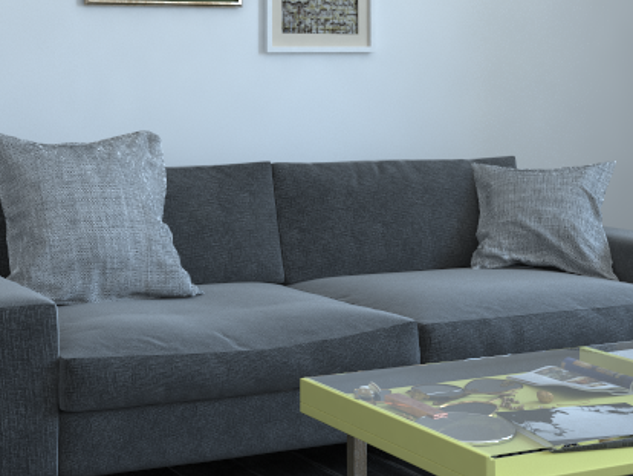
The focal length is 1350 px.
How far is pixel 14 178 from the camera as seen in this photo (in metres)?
3.60

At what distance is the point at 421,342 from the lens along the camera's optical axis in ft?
11.7

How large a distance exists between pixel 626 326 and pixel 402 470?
2.55 ft

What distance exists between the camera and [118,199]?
3.65 meters

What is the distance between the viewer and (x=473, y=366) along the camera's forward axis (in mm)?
10960

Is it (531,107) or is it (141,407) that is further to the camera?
(531,107)

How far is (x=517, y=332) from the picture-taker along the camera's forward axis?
3674mm

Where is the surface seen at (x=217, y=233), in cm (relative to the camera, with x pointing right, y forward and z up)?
(-29, 406, 1)

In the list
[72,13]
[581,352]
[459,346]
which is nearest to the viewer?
[459,346]

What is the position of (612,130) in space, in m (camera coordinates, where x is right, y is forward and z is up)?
(1.15, 5.33, 0.42)

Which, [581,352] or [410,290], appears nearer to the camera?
[410,290]

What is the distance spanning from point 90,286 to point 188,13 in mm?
1205

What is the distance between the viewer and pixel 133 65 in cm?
432

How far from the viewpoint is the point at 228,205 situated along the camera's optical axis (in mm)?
4092

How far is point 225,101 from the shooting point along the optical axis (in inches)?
177

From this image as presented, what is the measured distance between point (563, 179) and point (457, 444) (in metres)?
2.26

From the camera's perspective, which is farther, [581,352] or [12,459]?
[581,352]

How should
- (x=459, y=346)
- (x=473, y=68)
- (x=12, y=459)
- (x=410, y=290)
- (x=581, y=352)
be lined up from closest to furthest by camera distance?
(x=12, y=459), (x=459, y=346), (x=410, y=290), (x=473, y=68), (x=581, y=352)

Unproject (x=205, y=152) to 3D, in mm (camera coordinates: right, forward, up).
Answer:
(-368, 4484, 282)

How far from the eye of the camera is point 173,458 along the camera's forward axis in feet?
10.7

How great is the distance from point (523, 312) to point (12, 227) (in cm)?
138

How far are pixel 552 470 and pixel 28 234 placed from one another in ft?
5.68

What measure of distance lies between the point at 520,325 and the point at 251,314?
2.37ft
